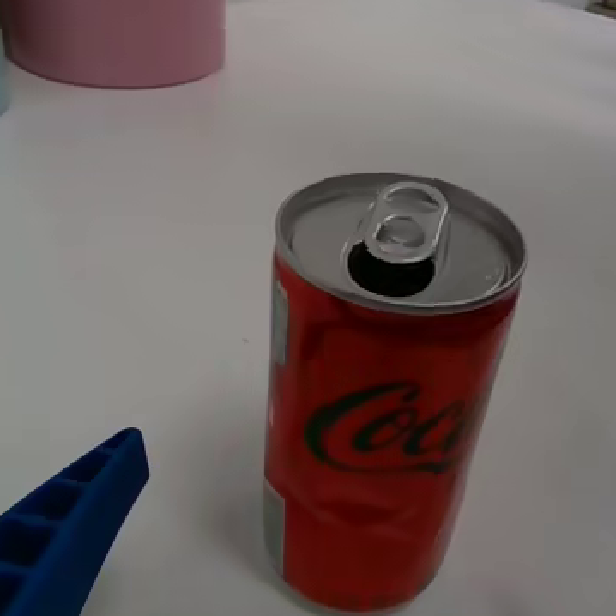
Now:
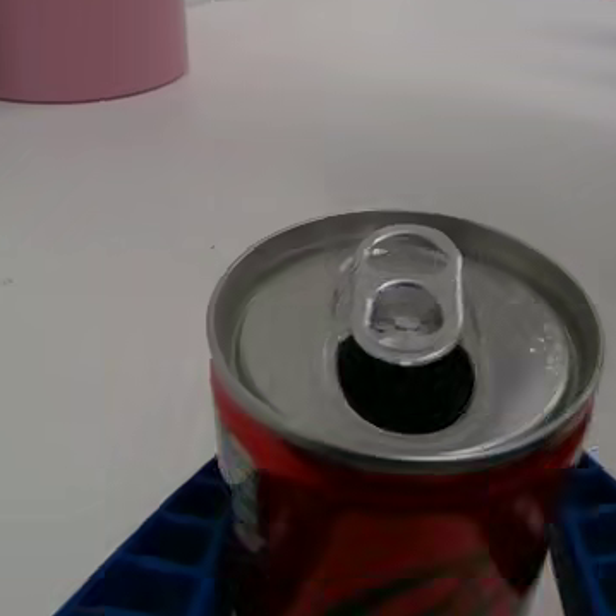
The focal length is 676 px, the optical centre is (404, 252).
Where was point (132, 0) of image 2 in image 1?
[183, 0]
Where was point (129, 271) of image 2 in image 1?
[188, 234]
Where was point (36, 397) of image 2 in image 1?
[123, 326]
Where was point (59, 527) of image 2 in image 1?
[153, 419]
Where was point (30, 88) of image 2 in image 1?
[87, 73]
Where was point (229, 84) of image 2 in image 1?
[261, 80]
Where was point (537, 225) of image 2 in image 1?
[533, 218]
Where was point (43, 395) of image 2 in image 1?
[129, 325]
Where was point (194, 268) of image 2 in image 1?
[243, 235]
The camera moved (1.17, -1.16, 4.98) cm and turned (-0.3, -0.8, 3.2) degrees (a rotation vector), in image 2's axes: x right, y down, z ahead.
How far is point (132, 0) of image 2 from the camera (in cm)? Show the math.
In image 1: (183, 0)
Lens distortion: small
Corrected for the turn = (183, 0) rotated by (0.3, 0.8, -3.2) degrees = (179, 10)
Shift in x = 179 - 132 = 47 px
Pixels from centre = 179 - 404 = -225 px
Depth = (focal length * move right - pixels from centre * move ahead) / shift = (676 * 1.17 - (-225) * 4.98) / 47 = (790.92 - (-1120.5)) / 47 = 1911.42 / 47 = 40.7 cm
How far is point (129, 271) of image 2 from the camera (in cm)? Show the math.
In image 1: (188, 234)
Lens distortion: small
Corrected for the turn = (188, 234) rotated by (0.3, 0.8, -3.2) degrees = (198, 242)
Shift in x = 198 - 129 = 69 px
Pixels from centre = 198 - 404 = -206 px
Depth = (focal length * move right - pixels from centre * move ahead) / shift = (676 * 1.17 - (-206) * 4.98) / 69 = (790.92 - (-1025.88)) / 69 = 1816.8 / 69 = 26.3 cm
